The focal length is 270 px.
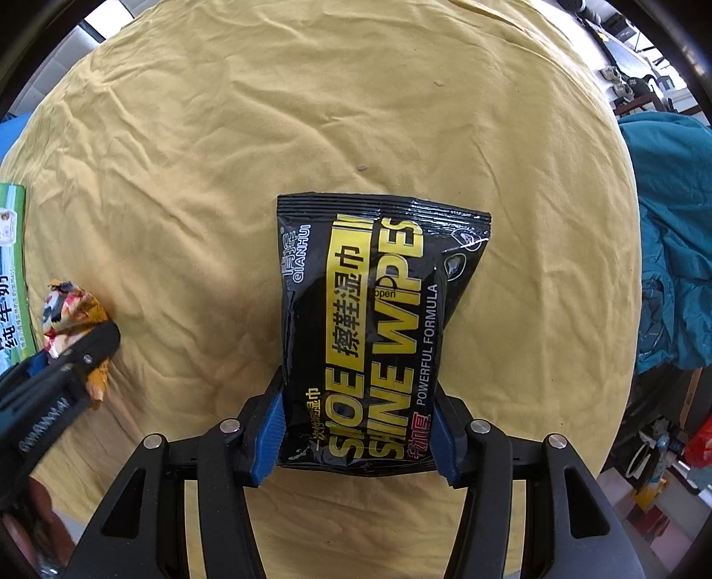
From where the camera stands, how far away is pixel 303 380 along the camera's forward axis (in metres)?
0.091

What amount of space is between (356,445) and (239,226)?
0.317 ft

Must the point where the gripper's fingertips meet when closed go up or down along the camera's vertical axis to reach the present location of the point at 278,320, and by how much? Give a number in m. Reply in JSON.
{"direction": "up", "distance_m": 0.028}

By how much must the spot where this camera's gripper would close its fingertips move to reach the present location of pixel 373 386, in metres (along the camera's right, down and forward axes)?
(0.005, -0.008, -0.040)

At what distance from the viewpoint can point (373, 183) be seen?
10.0 cm

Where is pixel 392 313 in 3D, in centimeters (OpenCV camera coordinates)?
(1.2, 0.4, 8.4)

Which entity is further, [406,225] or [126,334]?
[126,334]

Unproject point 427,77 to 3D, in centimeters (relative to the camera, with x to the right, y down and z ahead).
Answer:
(3.3, -10.1, 9.2)

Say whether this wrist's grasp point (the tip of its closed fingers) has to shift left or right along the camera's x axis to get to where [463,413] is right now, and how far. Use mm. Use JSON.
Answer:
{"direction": "right", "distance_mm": 35}

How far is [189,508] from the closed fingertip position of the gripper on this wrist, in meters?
0.167

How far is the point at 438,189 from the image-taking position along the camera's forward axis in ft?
0.329

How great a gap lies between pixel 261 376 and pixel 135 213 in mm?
102

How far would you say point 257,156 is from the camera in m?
0.096

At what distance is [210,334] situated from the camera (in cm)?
10.7

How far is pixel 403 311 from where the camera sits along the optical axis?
8.4 centimetres

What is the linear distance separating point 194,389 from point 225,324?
0.128 ft

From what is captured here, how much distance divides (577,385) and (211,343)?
178 millimetres

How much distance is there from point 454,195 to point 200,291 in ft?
0.368

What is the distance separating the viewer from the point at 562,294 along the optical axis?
100mm

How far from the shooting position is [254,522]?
0.120 m

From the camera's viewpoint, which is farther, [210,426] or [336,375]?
[210,426]

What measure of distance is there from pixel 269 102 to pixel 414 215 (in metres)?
0.082

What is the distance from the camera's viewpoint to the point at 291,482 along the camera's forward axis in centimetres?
11.7

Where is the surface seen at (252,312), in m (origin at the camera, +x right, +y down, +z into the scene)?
(-0.041, 0.005, 0.106)
